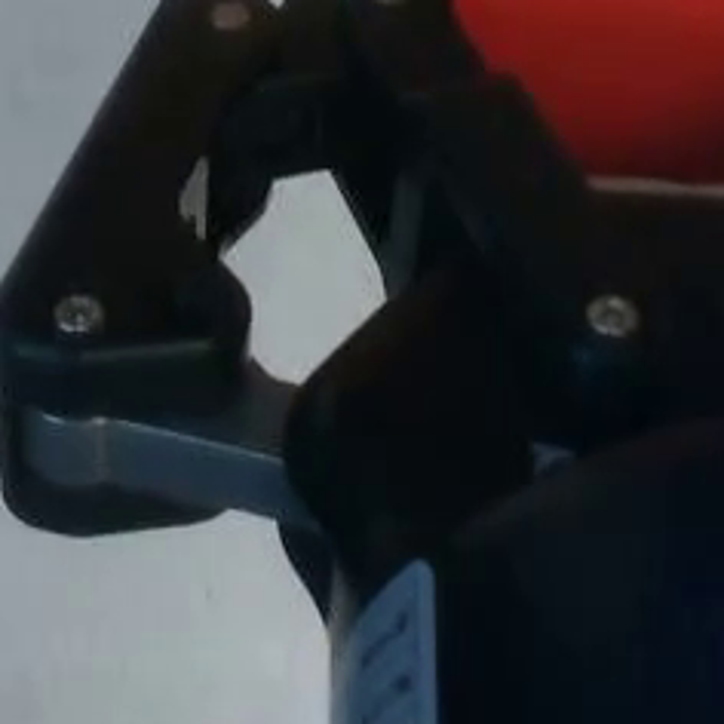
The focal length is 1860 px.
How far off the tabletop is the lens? 41.9 cm
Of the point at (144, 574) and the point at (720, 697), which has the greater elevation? The point at (720, 697)
